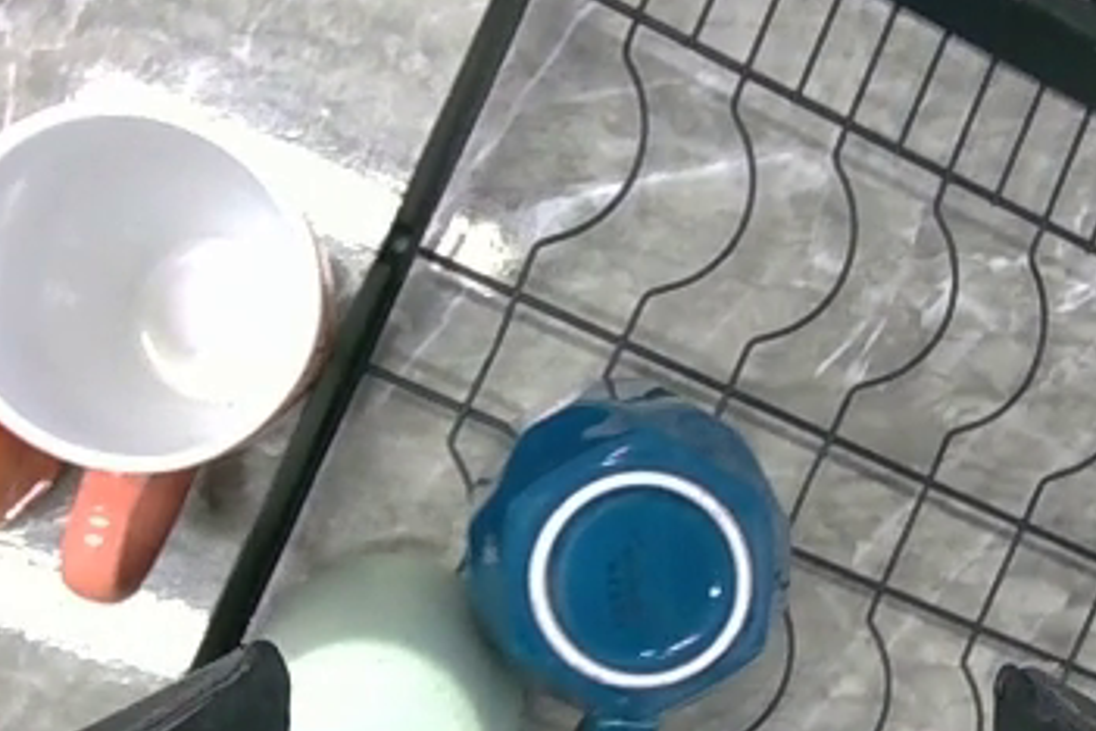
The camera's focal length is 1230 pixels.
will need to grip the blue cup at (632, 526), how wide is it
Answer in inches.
The breadth of the blue cup at (632, 526) is about 2.6in.
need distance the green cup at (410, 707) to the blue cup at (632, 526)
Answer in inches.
The estimated distance from the blue cup at (632, 526) to the green cup at (410, 707) is 2.4in.
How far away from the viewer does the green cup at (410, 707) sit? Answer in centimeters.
Seen from the camera, the green cup at (410, 707) lies at a depth of 25.7cm.
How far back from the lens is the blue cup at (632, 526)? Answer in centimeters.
From the lens, the blue cup at (632, 526) is about 26.2cm away.
